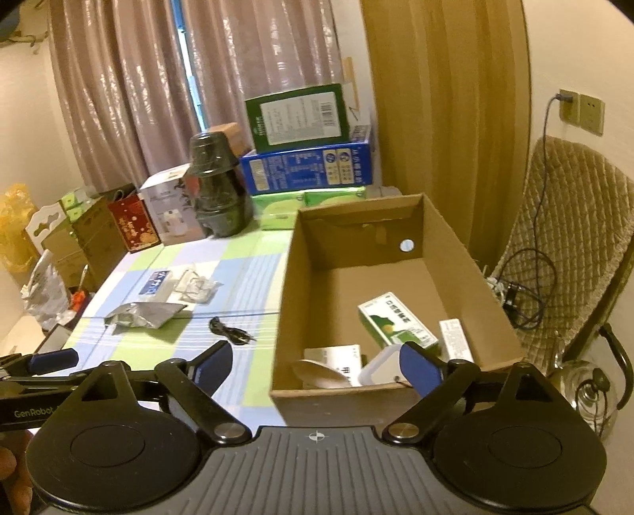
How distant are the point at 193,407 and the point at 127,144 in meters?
1.911

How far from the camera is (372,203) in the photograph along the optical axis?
0.461m

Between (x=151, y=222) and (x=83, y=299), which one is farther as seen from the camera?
(x=83, y=299)

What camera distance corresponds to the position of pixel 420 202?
45.6 centimetres

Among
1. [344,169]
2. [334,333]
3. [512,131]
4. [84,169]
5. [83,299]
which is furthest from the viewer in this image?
[84,169]

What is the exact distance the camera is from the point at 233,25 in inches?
43.00

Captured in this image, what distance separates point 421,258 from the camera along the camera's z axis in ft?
1.714

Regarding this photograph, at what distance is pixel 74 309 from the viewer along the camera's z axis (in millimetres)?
961

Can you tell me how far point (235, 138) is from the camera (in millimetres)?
619

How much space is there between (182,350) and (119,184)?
1.781m

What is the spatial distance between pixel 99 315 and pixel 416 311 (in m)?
0.664

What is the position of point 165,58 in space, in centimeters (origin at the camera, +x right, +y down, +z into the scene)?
(-82.7, -119.0, 115.4)

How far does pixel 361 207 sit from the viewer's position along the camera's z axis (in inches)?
18.32

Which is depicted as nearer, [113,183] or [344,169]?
[344,169]

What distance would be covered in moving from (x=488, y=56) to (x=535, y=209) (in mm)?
454

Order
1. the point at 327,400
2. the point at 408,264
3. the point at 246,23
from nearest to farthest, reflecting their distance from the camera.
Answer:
the point at 327,400 < the point at 408,264 < the point at 246,23

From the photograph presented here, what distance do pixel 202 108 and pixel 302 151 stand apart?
122.0cm

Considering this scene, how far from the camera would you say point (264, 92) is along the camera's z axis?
4.439 feet

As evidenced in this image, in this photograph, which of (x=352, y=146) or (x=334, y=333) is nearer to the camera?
(x=334, y=333)

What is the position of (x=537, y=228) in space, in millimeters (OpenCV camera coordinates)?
(618, -128, 654)

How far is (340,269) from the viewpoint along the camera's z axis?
53.9 cm

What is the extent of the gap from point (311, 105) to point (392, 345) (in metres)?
0.458

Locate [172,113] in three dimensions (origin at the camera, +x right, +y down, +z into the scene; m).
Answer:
(-0.804, -0.903, 1.352)
